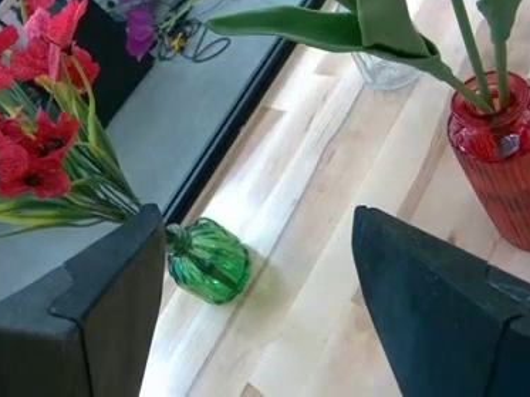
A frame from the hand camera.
(1) How far do the fingertips need to slide left or right to match up with the green vase located at [206, 252], in centimeters?
Solution: 2.2 centimeters left.
(2) What planar nudge makes the fingers point straight at the tulip leaf located at [387, 24], in centimeters?
Solution: 4.6 centimeters right; 4.1 centimeters up.
(3) fingers to the red vase located at [509, 143] how far
Report lengths in centimeters.
Solution: 18.1 centimeters.
(4) how far is the green vase located at [206, 252] in front of gripper along the direction its pointing
Report lengths in centimeters.
Solution: 25.6 centimeters.
